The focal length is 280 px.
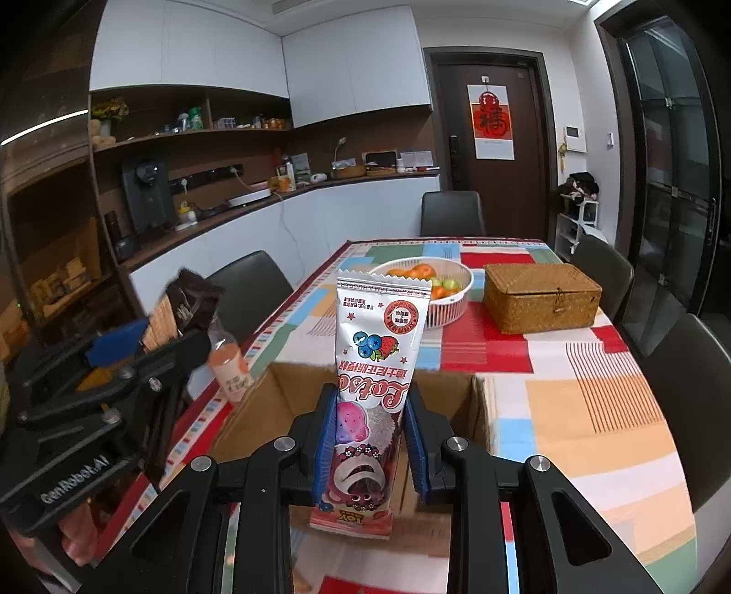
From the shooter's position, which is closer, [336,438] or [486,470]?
[486,470]

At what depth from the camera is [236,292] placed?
0.885 metres

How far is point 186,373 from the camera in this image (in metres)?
0.105

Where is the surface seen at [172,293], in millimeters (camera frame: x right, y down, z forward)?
(-109, -12, 127)

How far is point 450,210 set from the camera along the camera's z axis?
62.05 inches

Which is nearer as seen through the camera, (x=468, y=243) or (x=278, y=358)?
(x=278, y=358)

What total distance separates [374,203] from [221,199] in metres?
1.066

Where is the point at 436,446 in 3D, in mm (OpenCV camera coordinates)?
(21, 41, 79)

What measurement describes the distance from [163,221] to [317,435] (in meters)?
1.502

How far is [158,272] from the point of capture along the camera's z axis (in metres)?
0.802

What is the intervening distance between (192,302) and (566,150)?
249.0cm

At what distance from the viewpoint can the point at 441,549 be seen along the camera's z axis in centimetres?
18.4

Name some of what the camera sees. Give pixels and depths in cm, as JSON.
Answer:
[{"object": "cracker packet", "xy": [183, 305], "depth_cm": 12.4}, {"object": "colourful tablecloth", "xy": [571, 394], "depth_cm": 36.0}]

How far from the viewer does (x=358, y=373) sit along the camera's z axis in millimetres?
109

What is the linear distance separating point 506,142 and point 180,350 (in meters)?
2.507

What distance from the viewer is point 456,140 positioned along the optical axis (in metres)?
1.900

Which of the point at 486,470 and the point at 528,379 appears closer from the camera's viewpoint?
the point at 486,470

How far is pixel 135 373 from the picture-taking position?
7.7 centimetres
